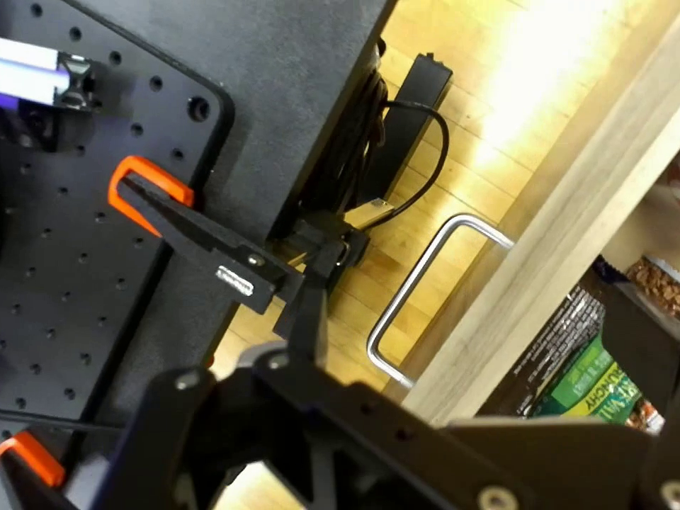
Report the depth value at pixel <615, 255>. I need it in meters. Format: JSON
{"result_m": 0.297}
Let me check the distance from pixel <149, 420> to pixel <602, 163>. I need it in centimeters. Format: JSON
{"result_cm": 18.1}
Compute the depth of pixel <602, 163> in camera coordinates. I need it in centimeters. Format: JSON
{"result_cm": 19.5}
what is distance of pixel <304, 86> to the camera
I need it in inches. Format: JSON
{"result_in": 9.8}
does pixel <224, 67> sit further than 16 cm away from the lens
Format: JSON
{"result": true}
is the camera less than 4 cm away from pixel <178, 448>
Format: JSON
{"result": false}
